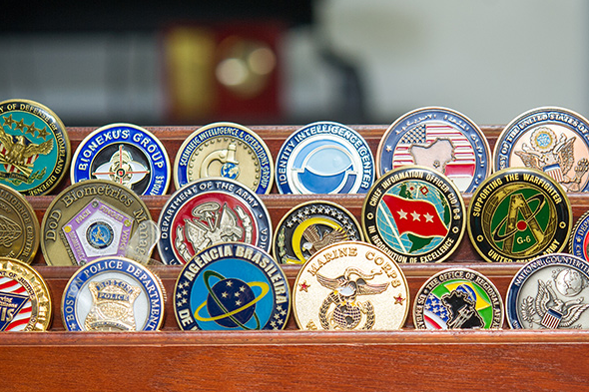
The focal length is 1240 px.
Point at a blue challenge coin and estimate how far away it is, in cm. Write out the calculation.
Pixel: (232, 290)
Edges: (175, 291), (288, 289)
Size in pixels = sqrt((288 - 175)^2 + (291 - 289)^2) = 113 px
Real size ≈ 4.4 cm
Depth = focal length * real size / size in pixels = 1240 * 4.4 / 113 = 48.3 cm
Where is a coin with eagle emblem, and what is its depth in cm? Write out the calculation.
Pixel: (350, 290)
Edges: (294, 290), (407, 290)
Size in pixels = 407 - 294 = 113 px
Real size ≈ 4.5 cm
Depth = focal length * real size / size in pixels = 1240 * 4.5 / 113 = 49.4 cm
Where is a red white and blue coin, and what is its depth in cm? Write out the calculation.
Pixel: (211, 219)
Edges: (159, 229), (267, 208)
Size in pixels = sqrt((267 - 159)^2 + (229 - 208)^2) = 110 px
Real size ≈ 4.5 cm
Depth = focal length * real size / size in pixels = 1240 * 4.5 / 110 = 50.7 cm
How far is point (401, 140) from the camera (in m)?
0.538
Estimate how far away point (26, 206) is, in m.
0.510
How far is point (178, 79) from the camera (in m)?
0.594
